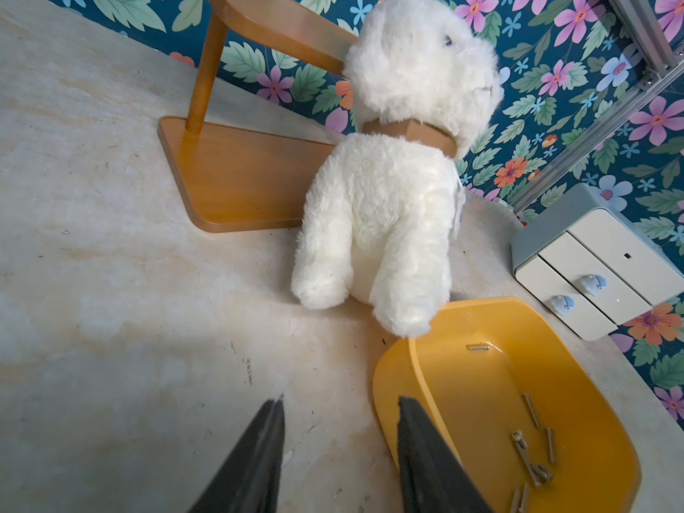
The tool-frame vertical offset from the gripper line to the plush dog located at 397,191 comes out to 1.8 cm up.
The plush dog located at 397,191 is positioned to the gripper's right.
Counting only the direction the gripper points, the plush dog located at 397,191 is ahead of the jaw tips by 14.4 cm.
